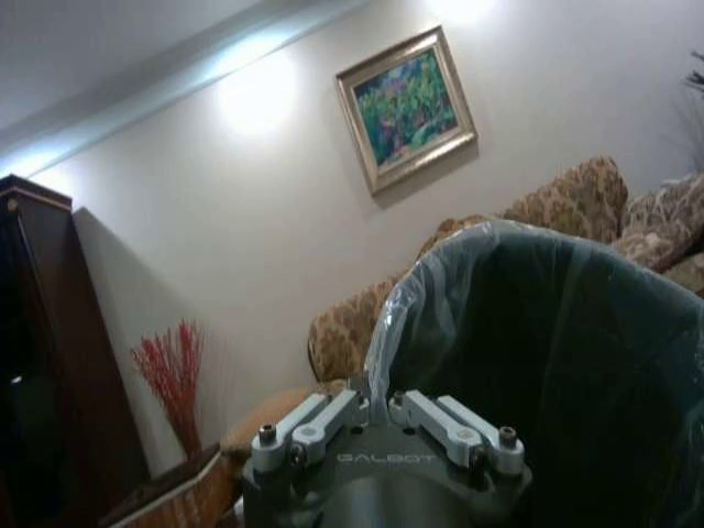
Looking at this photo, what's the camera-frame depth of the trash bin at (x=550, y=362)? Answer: 0.280 meters
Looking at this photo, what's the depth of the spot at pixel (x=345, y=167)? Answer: 2.404 meters
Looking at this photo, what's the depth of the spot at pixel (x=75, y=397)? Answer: 1.830 meters
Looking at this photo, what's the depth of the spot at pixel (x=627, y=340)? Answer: 0.255 meters
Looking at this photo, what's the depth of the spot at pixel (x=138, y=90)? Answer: 2.336 meters
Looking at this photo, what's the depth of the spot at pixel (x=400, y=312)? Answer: 0.255 meters
